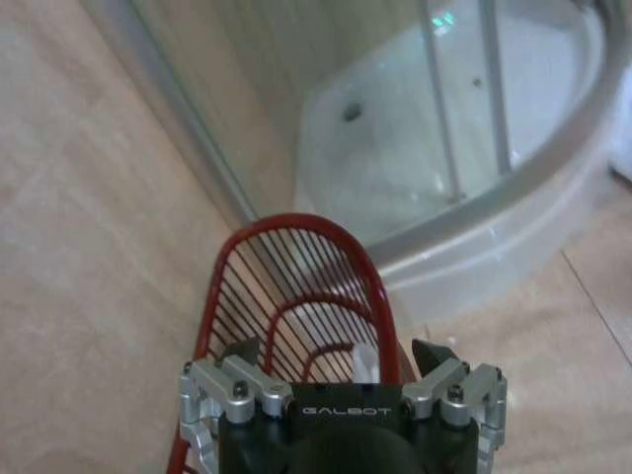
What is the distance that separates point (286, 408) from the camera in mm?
128

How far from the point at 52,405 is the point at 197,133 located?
0.285 m

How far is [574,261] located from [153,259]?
69.9cm

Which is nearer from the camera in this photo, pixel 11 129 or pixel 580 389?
pixel 11 129

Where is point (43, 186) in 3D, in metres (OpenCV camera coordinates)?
(-0.241, -0.037, 0.277)

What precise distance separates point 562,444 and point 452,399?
53.6 centimetres

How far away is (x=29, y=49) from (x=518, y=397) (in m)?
0.746

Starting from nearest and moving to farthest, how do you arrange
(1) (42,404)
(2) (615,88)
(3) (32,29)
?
(1) (42,404)
(3) (32,29)
(2) (615,88)

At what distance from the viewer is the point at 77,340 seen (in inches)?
10.84

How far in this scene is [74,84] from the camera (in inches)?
12.74

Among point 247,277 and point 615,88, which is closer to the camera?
point 247,277

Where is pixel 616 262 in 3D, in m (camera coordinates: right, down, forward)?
(0.537, 0.026, 0.589)

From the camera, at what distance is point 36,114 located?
284 mm

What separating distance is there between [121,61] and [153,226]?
0.504 feet

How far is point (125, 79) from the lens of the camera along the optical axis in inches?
15.10

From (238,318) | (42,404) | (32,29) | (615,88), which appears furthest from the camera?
(615,88)

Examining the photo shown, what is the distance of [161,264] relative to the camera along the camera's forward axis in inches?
14.74

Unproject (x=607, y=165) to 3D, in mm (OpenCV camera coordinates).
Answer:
(526, -107, 595)

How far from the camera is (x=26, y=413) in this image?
23.4 centimetres

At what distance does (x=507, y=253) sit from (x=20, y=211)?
0.657 metres

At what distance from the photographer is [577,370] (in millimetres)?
544

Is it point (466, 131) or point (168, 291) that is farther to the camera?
point (466, 131)

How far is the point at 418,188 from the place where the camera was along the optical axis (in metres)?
0.560
